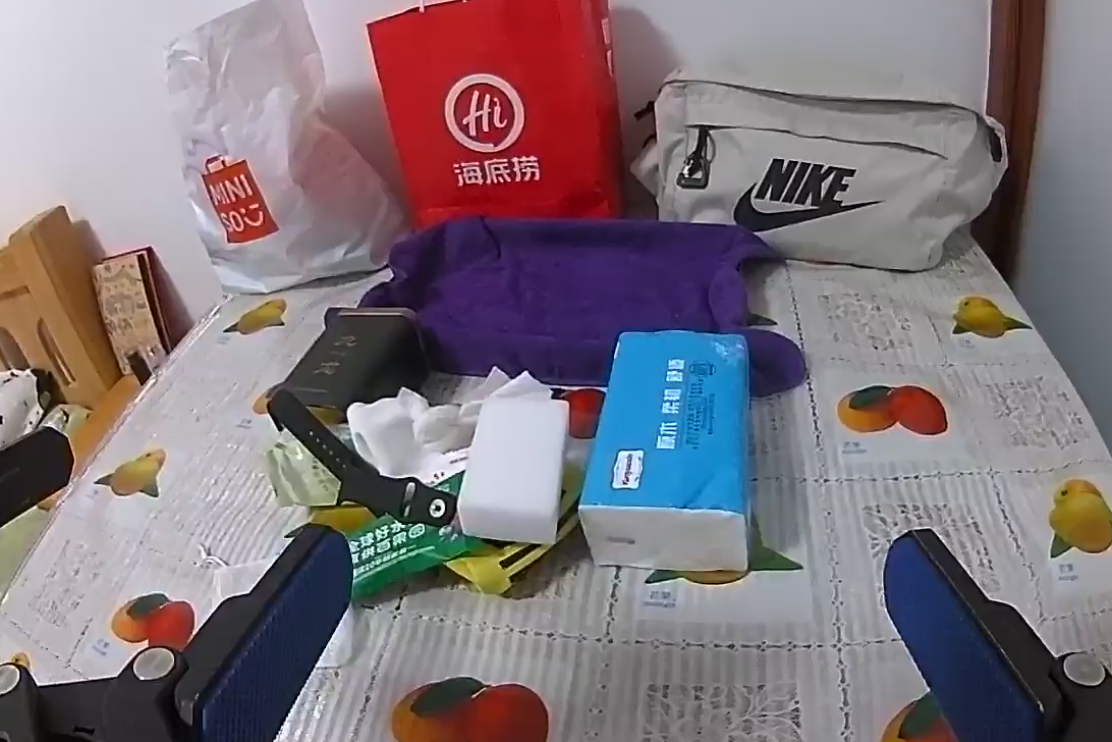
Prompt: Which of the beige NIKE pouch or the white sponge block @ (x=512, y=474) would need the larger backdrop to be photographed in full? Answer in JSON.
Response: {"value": "the beige NIKE pouch"}

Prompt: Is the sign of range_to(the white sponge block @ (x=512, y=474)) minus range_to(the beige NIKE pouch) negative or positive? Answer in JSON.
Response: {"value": "negative"}

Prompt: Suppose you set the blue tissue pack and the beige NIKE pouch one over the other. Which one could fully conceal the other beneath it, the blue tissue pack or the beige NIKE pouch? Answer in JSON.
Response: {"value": "the beige NIKE pouch"}

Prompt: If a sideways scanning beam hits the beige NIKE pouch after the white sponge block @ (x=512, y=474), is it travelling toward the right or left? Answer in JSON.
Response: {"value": "right"}

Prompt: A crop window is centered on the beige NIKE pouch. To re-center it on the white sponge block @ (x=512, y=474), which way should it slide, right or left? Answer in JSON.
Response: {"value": "left"}

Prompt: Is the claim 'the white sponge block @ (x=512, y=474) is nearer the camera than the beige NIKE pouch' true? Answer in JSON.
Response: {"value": "yes"}

